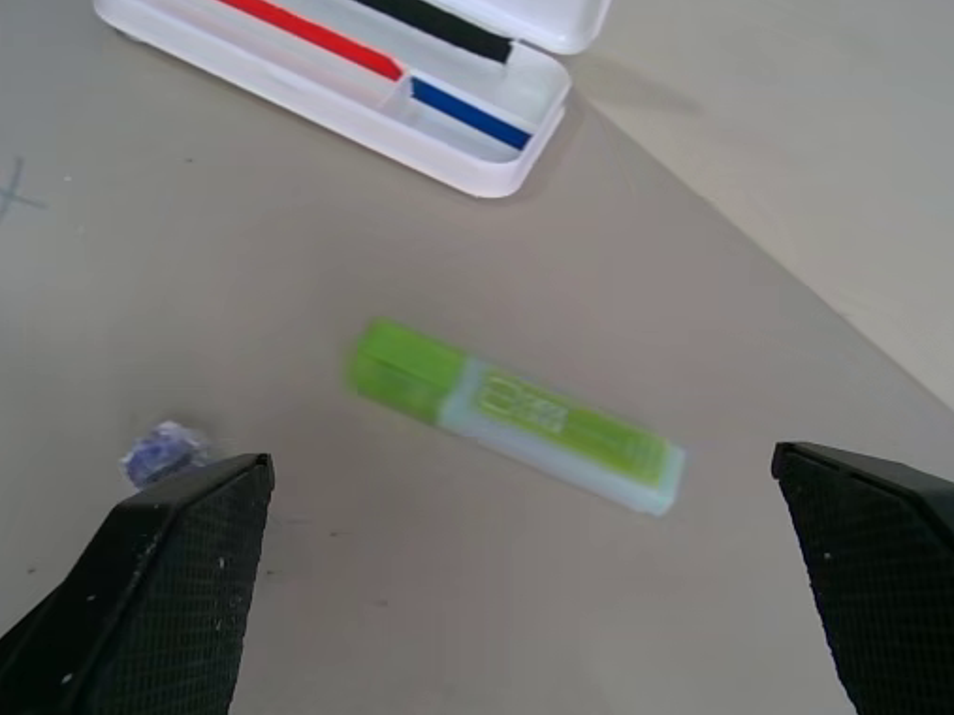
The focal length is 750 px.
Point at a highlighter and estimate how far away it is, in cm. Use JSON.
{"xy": [516, 416], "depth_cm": 22.2}
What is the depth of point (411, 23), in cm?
29.9
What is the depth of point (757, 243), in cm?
30.0
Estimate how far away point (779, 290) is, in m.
0.289
